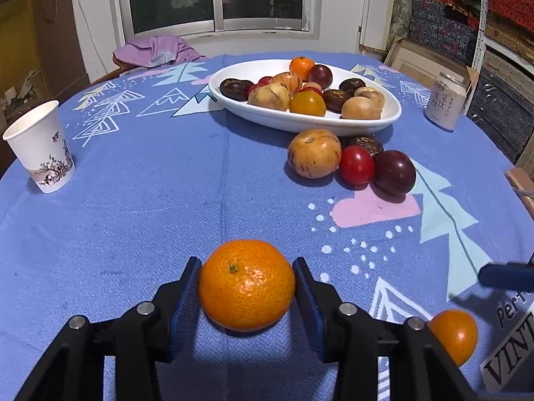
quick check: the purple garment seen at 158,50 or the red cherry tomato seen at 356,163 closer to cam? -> The red cherry tomato.
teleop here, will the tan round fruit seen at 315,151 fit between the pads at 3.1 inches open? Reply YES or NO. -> YES.
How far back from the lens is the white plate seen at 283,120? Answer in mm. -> About 204 millimetres.
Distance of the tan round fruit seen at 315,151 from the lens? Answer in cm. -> About 17.0 centimetres.
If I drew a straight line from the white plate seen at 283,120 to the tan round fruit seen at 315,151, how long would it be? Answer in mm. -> About 53 millimetres.
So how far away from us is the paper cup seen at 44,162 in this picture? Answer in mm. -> About 173 millimetres.
